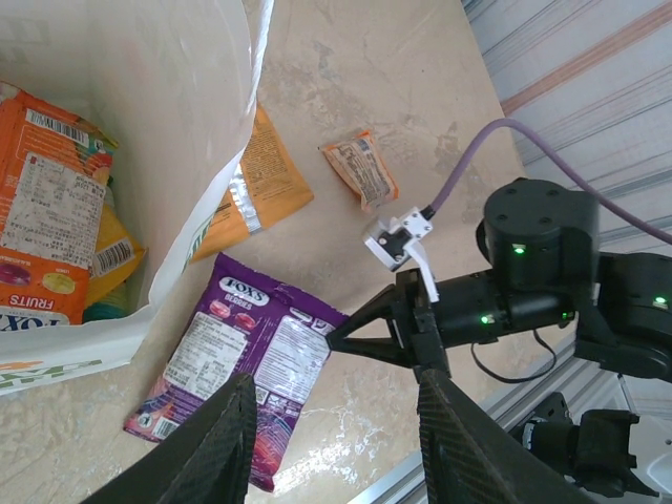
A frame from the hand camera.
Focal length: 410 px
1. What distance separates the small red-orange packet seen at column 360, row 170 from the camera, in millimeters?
The depth is 490 mm.
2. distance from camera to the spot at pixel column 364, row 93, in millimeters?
It's about 557 mm away.
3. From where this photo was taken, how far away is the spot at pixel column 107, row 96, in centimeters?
Around 28.9 cm.
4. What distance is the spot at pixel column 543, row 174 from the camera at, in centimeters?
Its depth is about 78.0 cm.
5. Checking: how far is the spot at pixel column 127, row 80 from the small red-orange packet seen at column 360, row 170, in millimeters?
Somewhere around 286 mm.
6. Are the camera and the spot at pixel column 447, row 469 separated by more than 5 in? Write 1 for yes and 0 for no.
0
